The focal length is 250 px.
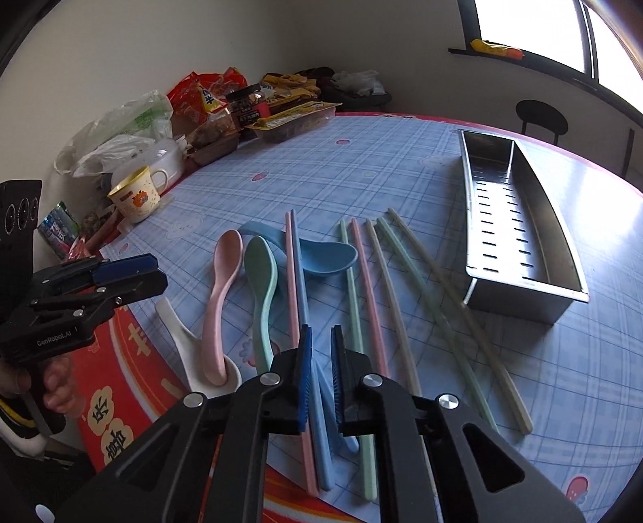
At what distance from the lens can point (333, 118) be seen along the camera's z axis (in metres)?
0.550

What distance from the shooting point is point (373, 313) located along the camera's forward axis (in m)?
0.163

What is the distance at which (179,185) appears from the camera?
0.468 meters

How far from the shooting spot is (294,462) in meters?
0.107

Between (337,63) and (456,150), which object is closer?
(456,150)

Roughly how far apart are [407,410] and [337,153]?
383 millimetres

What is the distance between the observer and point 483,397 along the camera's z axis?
0.351 ft

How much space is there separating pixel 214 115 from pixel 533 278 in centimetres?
63.5

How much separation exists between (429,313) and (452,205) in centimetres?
13.5

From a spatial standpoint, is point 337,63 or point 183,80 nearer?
point 183,80

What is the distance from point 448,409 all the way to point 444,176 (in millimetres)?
284

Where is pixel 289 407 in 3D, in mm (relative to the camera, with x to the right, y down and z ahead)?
(-10, 47, 70)

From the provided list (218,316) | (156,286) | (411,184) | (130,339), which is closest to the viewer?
(156,286)

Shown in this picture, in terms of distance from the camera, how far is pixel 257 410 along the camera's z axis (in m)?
0.063

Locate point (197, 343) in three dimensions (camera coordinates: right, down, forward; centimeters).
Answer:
(-9.3, 6.1, 16.3)

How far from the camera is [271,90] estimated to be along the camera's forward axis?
867 millimetres

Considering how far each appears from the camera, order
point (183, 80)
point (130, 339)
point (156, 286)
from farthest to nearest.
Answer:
point (183, 80) > point (130, 339) > point (156, 286)

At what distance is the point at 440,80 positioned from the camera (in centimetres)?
84.8

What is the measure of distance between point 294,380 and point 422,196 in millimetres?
236

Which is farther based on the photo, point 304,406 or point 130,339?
point 130,339

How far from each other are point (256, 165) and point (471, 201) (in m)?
0.363

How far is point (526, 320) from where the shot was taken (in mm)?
130

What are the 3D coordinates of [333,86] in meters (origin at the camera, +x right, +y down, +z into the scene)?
(0.052, -0.771, 0.906)
